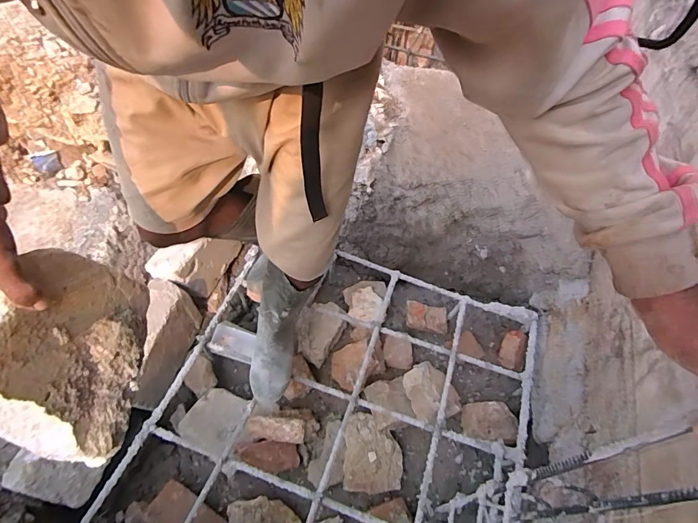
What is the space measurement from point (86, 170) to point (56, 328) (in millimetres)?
913

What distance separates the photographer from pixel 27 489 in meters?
0.802

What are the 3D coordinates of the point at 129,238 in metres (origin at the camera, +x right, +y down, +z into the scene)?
(-0.615, -0.065, 1.138)

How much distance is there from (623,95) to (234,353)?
104.2cm

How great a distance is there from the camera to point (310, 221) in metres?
0.588

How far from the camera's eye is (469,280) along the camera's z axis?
1.382 m

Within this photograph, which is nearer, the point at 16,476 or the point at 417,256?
the point at 16,476

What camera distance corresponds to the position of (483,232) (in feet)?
4.352

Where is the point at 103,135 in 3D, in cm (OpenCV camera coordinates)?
(-66.4, -34.2, 109.7)

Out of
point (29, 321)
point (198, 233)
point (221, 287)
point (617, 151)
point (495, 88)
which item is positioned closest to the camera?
point (495, 88)

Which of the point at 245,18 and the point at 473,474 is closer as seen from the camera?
the point at 245,18

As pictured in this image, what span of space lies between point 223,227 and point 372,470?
73.1cm

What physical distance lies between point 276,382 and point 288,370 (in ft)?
0.175

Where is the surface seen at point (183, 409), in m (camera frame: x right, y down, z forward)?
(-0.471, 0.422, 1.153)

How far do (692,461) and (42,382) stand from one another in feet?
2.834

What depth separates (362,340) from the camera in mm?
1244

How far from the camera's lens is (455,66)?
0.907 ft

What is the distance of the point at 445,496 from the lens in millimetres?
1094

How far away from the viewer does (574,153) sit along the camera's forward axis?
31.5cm

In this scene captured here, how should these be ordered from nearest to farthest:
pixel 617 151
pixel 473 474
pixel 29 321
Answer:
1. pixel 617 151
2. pixel 29 321
3. pixel 473 474

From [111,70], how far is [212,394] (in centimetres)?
88.1

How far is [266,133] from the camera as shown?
0.554 m

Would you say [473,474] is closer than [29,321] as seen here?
No
